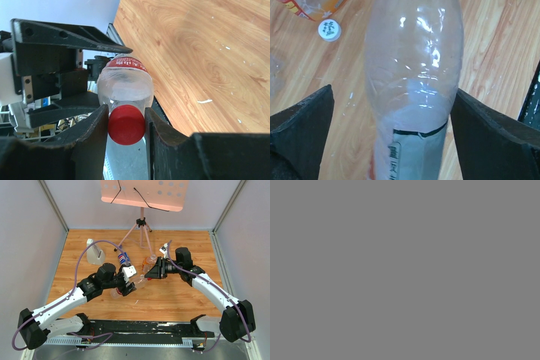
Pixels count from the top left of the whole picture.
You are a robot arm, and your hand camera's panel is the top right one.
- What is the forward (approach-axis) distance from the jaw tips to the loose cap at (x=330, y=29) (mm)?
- Around 167mm.
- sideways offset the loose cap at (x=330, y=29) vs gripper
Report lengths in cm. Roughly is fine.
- 9cm to the left.
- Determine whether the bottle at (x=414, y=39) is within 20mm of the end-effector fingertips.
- Nope.
